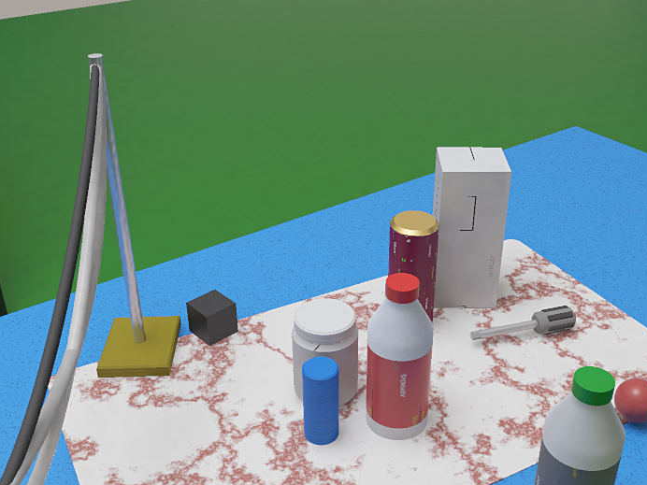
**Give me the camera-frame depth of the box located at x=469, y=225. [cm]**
88.0 cm

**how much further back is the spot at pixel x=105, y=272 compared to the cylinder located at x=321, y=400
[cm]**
150.8 cm

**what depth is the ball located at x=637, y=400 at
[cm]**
74.2 cm

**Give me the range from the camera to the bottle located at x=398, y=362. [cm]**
70.3 cm

